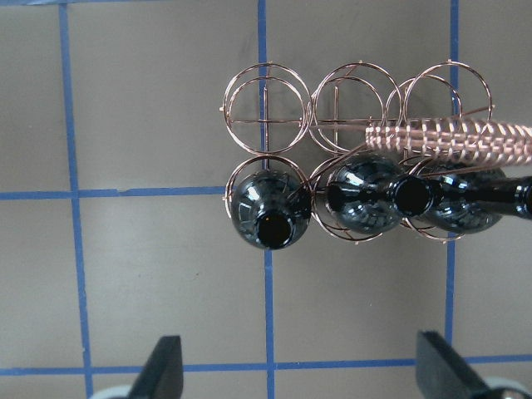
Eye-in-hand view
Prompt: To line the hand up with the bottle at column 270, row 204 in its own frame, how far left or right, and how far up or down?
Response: 1.1 centimeters left; 4.7 centimeters up.

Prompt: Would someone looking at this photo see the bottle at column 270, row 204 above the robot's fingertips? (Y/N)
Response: Y.

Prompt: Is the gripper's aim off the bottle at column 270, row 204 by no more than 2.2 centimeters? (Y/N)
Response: N.

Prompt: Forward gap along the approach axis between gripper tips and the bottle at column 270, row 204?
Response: About 10.2 centimeters.

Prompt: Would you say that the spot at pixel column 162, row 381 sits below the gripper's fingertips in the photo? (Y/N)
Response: Y.

